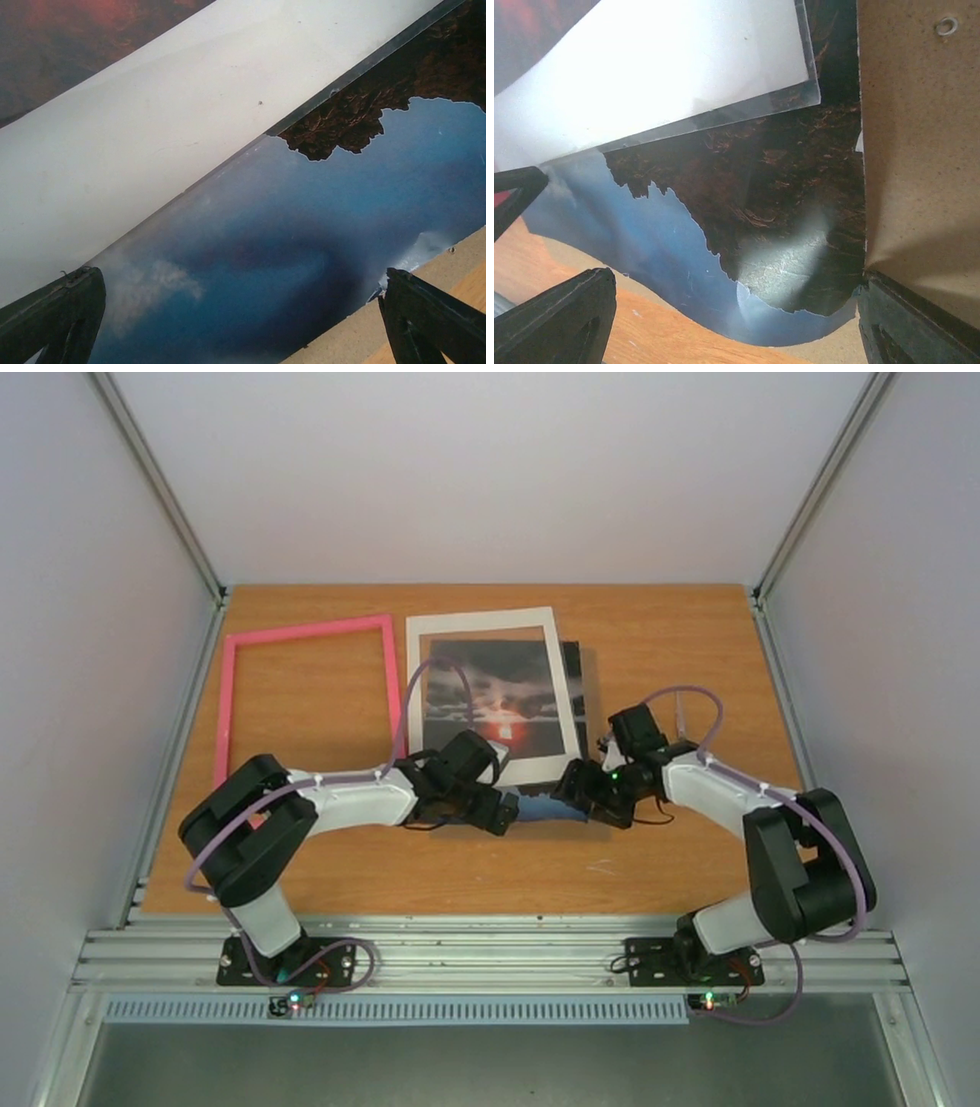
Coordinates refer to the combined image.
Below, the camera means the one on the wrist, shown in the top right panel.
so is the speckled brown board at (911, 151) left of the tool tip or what no
